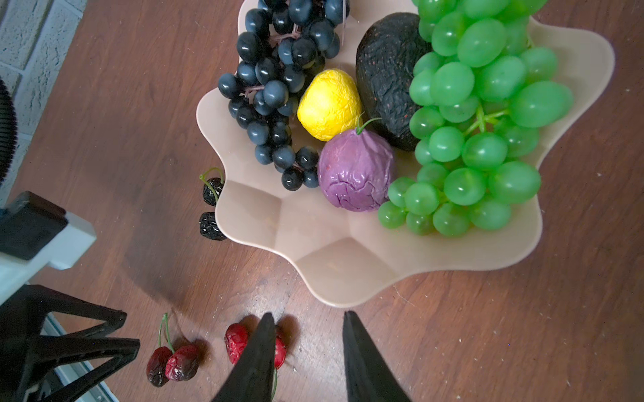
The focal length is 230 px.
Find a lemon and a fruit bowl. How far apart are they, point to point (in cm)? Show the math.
Lemon: pixel (329, 109), depth: about 17.1 cm
Fruit bowl: pixel (350, 257), depth: about 15.8 cm
Gap in the image plane: about 10.2 cm
Depth gap = 17.1 - 15.8 = 1.3 cm
Straight-line distance = sqrt(gap in the image plane^2 + depth gap^2) = sqrt(10.2^2 + 1.3^2) = 10.3 cm
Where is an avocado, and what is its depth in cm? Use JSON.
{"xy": [392, 46], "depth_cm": 14.8}
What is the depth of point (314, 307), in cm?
20.6
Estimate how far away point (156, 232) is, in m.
0.29
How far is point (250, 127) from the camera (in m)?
0.17
